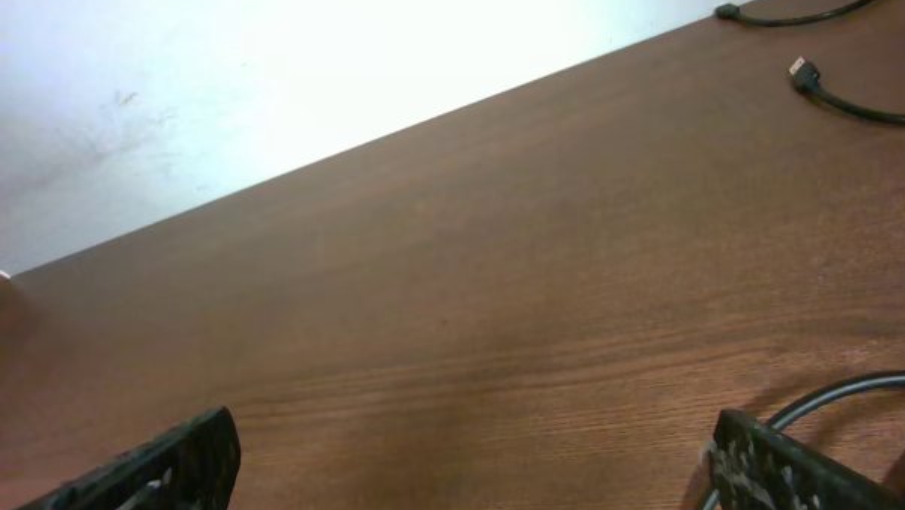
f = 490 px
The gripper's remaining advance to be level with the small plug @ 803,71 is 318 millimetres.
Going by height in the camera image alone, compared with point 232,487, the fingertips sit higher.
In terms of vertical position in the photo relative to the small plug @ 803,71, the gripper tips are further down.
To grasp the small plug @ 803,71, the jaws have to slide right.
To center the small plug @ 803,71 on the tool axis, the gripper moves 244 millimetres to the right and 44 millimetres up.
